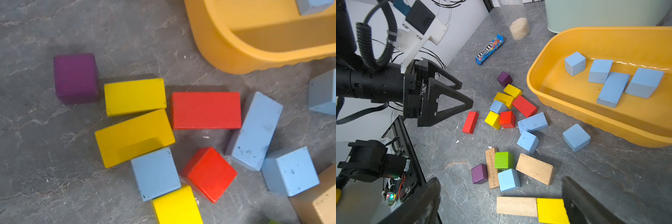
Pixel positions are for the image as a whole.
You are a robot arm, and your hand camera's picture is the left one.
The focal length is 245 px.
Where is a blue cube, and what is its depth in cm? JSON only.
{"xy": [155, 173], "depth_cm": 17.8}
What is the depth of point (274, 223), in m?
0.207
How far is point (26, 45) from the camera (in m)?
0.205
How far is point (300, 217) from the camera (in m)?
0.219
